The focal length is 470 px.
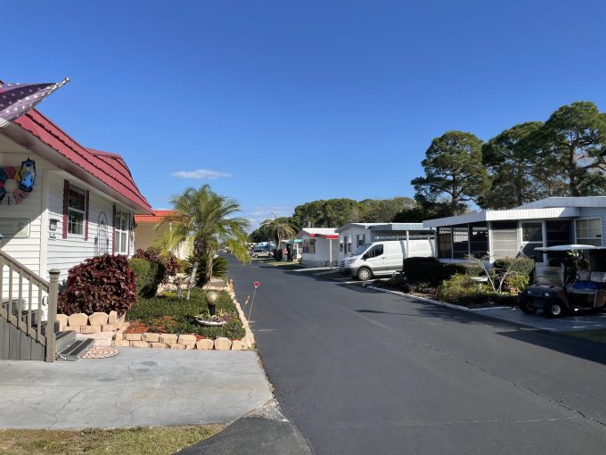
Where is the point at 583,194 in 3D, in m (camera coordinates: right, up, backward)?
(18.60, 2.16, -30.94)

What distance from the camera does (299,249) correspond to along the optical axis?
56.2m

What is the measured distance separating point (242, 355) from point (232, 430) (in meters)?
3.36

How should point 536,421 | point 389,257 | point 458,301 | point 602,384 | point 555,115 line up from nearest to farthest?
point 536,421, point 602,384, point 458,301, point 389,257, point 555,115

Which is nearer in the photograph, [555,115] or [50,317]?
[50,317]

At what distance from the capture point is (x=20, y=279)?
675 centimetres

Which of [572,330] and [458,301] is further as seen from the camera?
[458,301]

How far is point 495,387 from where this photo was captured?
6.12 m

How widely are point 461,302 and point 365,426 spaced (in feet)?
37.1

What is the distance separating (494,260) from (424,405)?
50.3 ft

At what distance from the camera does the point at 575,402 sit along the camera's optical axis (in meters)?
5.50

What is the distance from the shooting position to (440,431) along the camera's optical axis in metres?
4.63

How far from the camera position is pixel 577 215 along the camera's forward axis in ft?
64.3

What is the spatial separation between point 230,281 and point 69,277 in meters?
12.9

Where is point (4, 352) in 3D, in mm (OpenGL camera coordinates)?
(-4244, -1777, -6617)

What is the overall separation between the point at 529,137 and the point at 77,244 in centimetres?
3296

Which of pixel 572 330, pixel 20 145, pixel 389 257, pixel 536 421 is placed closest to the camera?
pixel 536 421

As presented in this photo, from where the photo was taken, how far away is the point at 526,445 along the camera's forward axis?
4281mm

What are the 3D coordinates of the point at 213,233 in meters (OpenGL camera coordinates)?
(-2.68, -0.17, -13.95)

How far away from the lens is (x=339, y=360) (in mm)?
7684

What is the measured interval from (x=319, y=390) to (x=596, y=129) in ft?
104

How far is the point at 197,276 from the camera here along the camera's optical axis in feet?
51.8
